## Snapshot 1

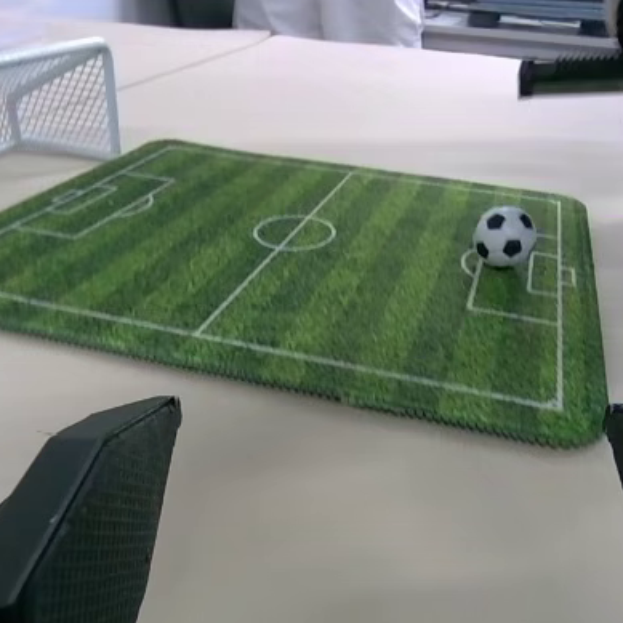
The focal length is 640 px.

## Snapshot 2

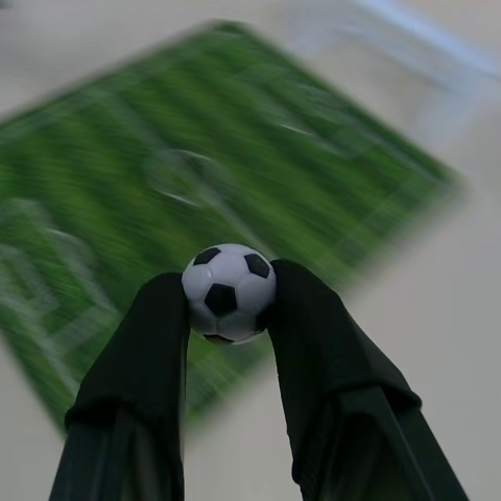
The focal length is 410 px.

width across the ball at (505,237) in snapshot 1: 0.9 inches
